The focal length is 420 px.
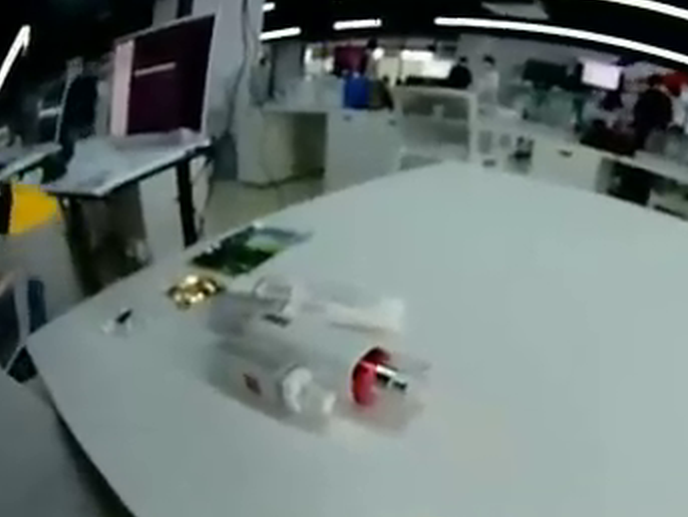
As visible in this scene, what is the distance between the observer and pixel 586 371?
1.098ft

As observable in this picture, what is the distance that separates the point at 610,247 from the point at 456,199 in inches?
13.00

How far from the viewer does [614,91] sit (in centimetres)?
418.2

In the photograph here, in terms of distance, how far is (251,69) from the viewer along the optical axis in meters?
3.895

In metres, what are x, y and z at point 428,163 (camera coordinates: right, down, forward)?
(0.421, -0.508, 2.181)

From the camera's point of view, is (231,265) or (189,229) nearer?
(231,265)

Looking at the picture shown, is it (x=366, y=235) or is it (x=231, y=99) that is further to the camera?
(x=231, y=99)

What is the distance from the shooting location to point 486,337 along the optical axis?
1.295 feet

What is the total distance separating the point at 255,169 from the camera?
384.9cm

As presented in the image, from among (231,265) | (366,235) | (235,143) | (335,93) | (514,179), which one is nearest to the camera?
(231,265)

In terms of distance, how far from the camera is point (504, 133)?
7.583ft

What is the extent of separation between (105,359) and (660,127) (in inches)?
173.65

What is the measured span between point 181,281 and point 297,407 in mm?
301

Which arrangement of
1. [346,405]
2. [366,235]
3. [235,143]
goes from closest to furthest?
[346,405] < [366,235] < [235,143]

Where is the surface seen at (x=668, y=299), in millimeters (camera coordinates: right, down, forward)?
(442, 43, 460)

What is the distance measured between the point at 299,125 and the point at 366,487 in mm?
3888

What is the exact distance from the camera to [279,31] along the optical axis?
492.4 centimetres

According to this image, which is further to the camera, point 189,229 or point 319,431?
point 189,229

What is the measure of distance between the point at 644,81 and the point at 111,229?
5588mm

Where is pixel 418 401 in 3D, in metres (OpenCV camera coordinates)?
(0.056, 0.113, 0.318)

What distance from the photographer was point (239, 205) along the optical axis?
3390 millimetres

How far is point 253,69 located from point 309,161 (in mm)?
1149

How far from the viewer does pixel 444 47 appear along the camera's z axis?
5.100 meters
